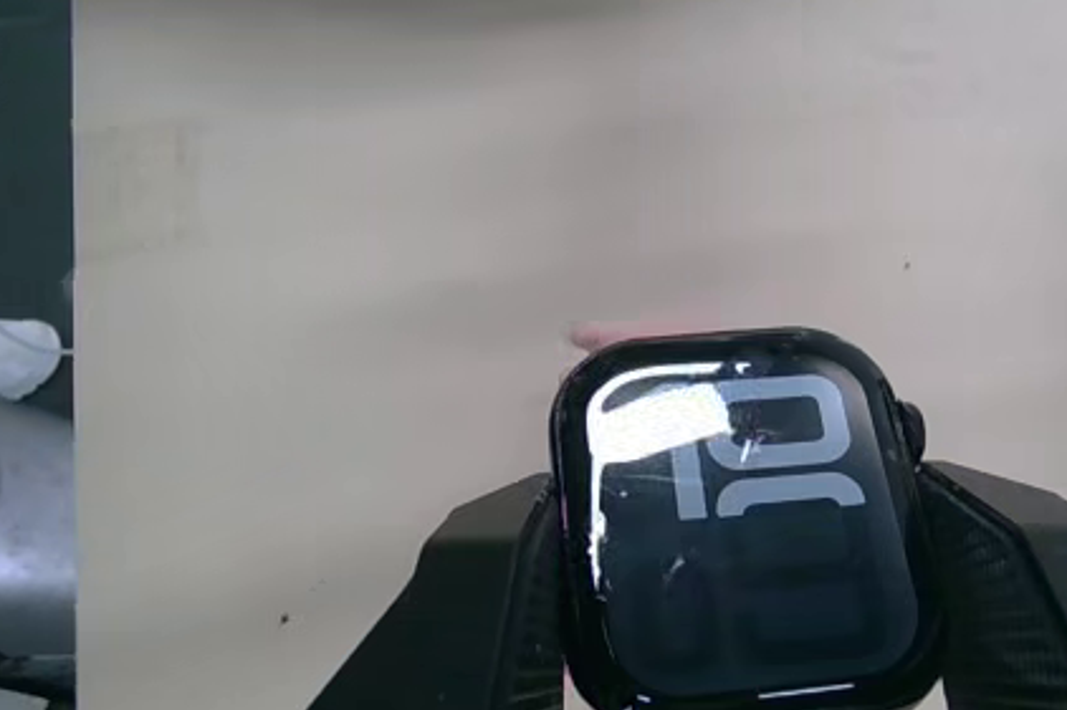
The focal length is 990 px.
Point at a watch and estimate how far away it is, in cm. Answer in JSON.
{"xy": [749, 592], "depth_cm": 8.7}
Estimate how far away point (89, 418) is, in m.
0.205
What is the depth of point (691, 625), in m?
0.086
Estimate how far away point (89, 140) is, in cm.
24.3
